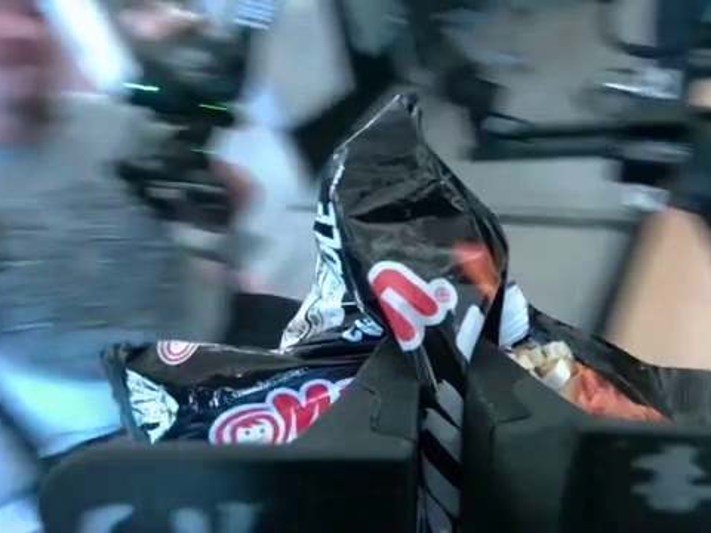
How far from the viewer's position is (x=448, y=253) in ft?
0.306

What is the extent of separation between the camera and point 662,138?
23.8cm

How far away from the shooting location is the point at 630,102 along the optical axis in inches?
9.37

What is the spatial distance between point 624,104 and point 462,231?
0.199 meters

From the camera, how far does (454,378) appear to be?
7.9 cm

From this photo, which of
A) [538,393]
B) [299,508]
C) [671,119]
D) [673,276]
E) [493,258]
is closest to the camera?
[299,508]

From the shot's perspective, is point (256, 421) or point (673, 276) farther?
point (673, 276)

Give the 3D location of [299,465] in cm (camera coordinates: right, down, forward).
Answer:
(-0.4, 1.5, 3.6)

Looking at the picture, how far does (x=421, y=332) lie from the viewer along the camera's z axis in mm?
86

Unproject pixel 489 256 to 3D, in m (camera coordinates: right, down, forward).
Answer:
(0.026, -0.002, 0.094)

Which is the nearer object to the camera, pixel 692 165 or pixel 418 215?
pixel 418 215

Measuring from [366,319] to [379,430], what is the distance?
1.89 inches

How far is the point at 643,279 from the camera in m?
0.428

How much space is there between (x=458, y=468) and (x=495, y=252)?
41 mm

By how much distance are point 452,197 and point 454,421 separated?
0.147ft

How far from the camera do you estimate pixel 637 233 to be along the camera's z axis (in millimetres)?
475

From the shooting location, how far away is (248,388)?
10.9cm

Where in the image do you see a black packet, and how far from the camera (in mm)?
(399, 310), 88 mm
